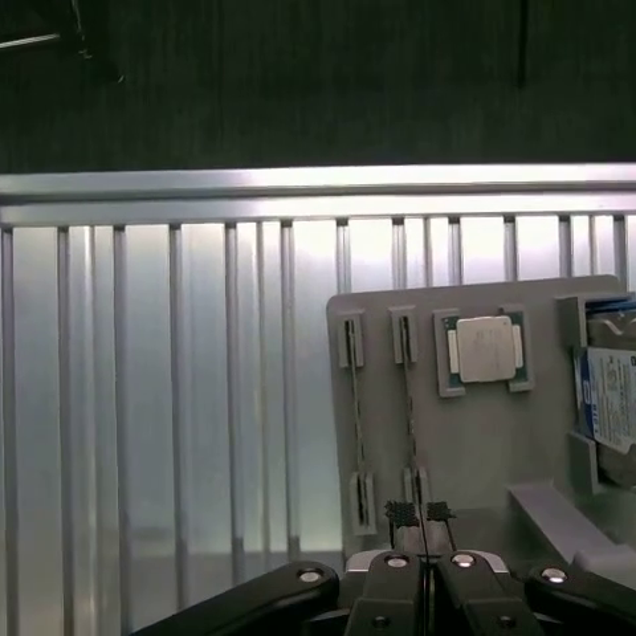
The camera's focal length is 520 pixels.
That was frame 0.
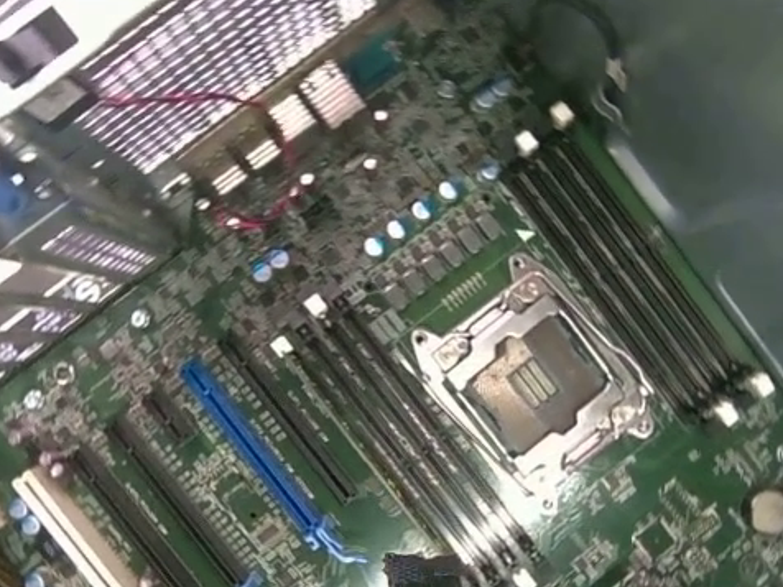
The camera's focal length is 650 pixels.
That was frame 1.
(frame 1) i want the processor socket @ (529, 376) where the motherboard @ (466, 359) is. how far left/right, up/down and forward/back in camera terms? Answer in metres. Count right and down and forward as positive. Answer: [-0.029, -0.008, -0.006]
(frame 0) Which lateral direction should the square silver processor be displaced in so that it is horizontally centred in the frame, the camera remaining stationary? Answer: left
